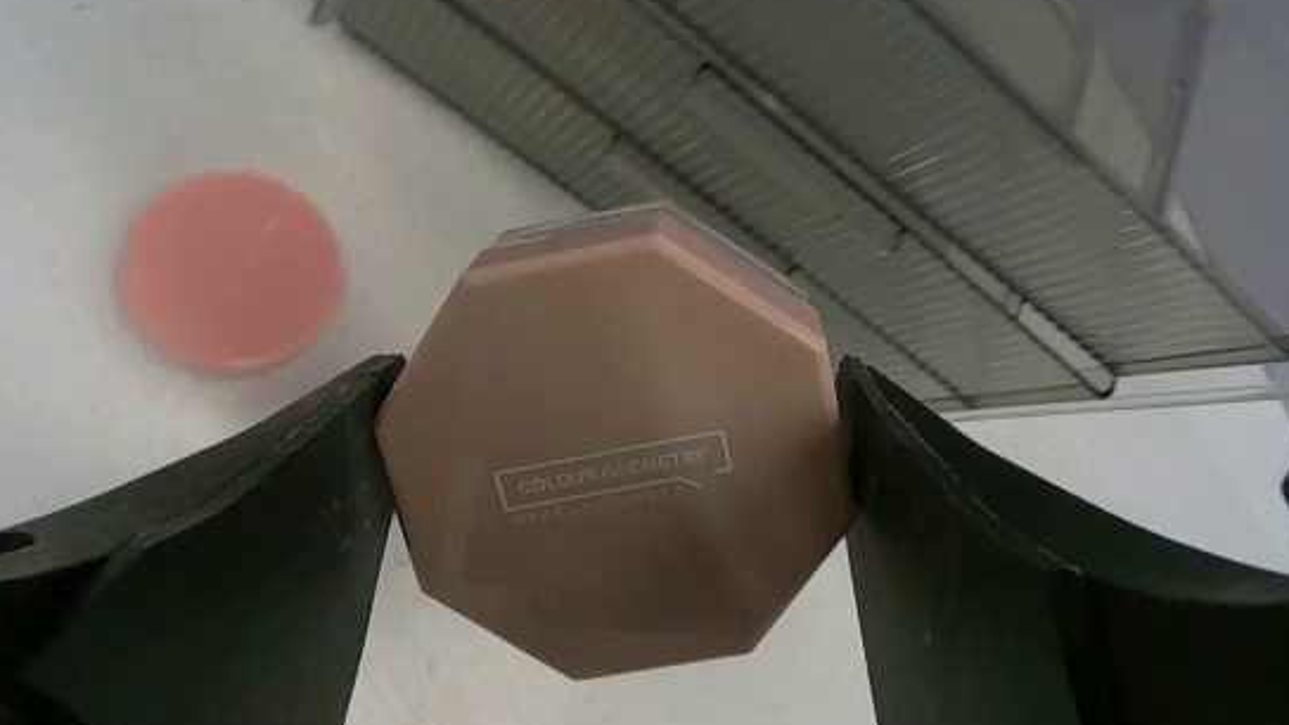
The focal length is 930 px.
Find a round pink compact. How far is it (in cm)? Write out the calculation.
Pixel: (228, 266)
Edges: (156, 198), (306, 347)
Size in pixels = √((306 − 156)² + (347 − 198)²) = 211 px
Real size ≈ 5.5 cm
Distance from the camera = focal length × real size / size in pixels = 930 × 5.5 / 211 = 24.2 cm
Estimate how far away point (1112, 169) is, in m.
0.20
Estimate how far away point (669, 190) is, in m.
0.28
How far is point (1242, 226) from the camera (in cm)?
25.2
